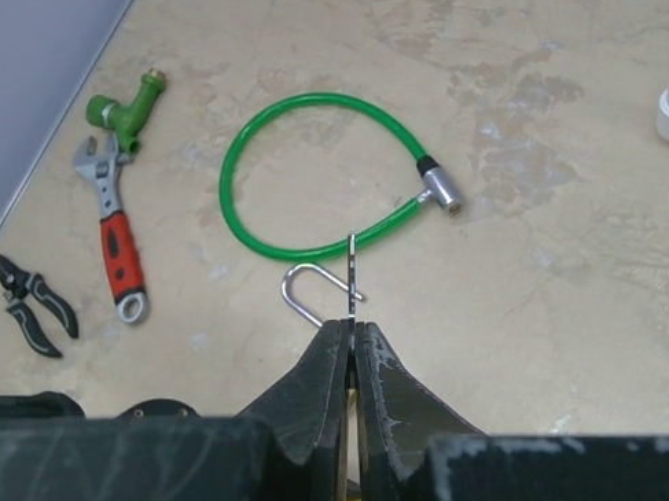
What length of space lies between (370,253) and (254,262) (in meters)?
0.119

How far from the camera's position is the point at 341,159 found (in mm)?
594

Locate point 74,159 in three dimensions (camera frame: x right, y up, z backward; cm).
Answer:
(-30.8, 10.8, -72.0)

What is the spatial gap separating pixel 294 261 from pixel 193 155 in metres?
0.192

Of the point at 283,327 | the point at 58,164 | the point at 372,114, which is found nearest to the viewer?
the point at 283,327

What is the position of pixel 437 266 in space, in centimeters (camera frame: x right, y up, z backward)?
(9.0, -1.4, -51.9)

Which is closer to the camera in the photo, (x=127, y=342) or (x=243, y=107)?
(x=127, y=342)

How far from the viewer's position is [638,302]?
17.66 inches

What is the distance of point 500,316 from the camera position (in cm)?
48.5

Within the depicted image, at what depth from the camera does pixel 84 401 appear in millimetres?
613

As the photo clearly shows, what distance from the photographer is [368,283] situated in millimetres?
539

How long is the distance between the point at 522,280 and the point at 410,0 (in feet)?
1.104

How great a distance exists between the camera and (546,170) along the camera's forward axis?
20.11 inches

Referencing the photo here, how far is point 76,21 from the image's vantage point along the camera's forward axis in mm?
818

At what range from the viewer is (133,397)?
592 mm

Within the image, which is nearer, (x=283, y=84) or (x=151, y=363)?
(x=151, y=363)

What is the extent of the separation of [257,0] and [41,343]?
18.21 inches

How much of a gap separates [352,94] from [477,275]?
24.0cm

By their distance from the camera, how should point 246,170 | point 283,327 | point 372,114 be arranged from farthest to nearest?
point 246,170 → point 372,114 → point 283,327

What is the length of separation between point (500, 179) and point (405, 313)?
146 mm

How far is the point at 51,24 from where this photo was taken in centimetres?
79.2

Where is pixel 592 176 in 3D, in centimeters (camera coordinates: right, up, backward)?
(21.9, 6.3, -49.4)
